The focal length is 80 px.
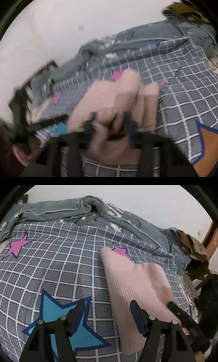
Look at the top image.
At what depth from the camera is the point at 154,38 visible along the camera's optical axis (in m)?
0.306

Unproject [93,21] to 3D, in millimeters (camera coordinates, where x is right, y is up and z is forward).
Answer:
(-171, 710, 597)

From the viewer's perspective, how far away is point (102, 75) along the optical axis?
17.23 inches

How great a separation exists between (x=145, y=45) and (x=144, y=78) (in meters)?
0.186

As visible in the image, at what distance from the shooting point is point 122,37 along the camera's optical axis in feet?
1.428

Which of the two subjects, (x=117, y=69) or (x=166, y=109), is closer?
(x=166, y=109)

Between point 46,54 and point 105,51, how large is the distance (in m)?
1.156

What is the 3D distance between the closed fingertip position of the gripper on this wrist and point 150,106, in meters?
0.075

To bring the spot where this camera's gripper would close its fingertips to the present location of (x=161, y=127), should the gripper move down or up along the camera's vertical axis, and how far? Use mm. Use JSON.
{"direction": "down", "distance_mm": 27}

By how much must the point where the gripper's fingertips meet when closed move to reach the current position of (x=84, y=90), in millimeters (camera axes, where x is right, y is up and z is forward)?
(-137, 48, 292)

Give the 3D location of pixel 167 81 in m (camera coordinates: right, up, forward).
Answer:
(0.170, 0.032, 0.208)

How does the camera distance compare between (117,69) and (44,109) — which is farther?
(44,109)

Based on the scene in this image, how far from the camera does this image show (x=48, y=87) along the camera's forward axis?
24.70 inches

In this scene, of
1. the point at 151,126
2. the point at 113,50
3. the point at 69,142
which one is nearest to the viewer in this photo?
the point at 69,142

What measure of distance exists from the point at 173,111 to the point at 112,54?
1.342 ft

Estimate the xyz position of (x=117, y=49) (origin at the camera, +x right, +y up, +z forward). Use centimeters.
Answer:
(3.6, 24.1, 42.0)

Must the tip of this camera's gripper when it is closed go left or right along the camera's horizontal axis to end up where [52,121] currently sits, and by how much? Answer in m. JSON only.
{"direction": "left", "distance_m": 0.124}

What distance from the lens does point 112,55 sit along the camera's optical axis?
1.411 ft

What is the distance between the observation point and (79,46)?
83.7 cm

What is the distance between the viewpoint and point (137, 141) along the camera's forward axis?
68mm

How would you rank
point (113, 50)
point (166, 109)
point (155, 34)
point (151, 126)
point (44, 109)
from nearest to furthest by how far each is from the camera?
point (151, 126), point (166, 109), point (155, 34), point (113, 50), point (44, 109)

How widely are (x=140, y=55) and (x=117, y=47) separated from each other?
143mm

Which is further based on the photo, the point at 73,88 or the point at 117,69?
the point at 73,88

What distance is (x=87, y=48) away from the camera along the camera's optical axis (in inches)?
18.40

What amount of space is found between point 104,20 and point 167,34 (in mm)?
603

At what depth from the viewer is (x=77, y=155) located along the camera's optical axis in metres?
0.048

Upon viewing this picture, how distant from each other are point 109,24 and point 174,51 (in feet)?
2.067
